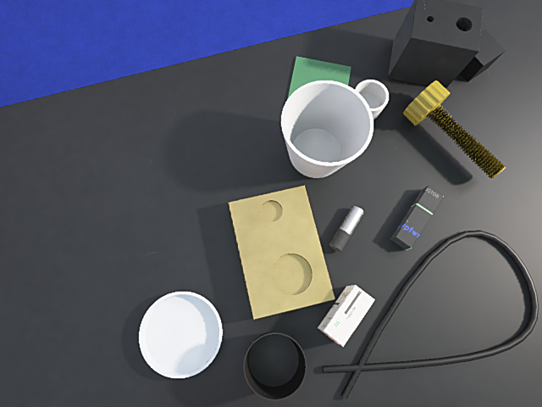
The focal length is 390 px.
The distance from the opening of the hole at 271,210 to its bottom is 4 mm.
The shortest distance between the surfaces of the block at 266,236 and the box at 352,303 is 5 mm.
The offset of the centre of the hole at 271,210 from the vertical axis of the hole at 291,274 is 67 mm.
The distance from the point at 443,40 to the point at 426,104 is 64 mm.
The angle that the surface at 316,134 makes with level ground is 0°.
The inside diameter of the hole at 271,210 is 23 mm.
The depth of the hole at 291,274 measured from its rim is 5 mm.
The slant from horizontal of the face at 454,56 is 90°.
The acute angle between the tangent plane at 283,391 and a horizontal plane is 87°.
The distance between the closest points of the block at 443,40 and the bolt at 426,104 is 14 mm.
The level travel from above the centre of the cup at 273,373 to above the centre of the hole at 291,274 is 83 mm.
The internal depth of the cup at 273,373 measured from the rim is 40 mm.
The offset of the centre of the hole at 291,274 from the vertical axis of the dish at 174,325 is 122 mm.
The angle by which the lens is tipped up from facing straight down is 14°.
